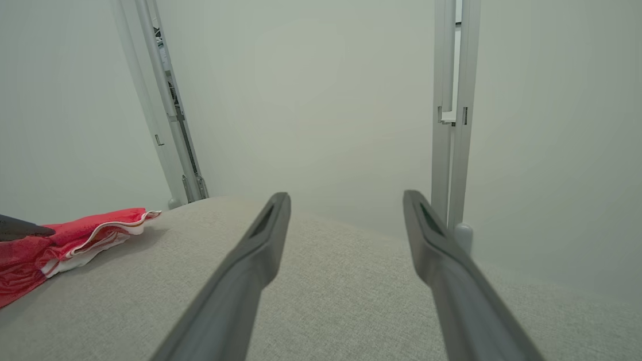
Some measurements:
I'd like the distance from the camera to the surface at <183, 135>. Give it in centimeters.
Roughly 122.1 centimetres
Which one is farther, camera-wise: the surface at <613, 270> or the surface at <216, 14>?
The surface at <216, 14>
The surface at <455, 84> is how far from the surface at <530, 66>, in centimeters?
Roughly 12.8 centimetres
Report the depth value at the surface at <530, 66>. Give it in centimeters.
Roughly 45.6 centimetres
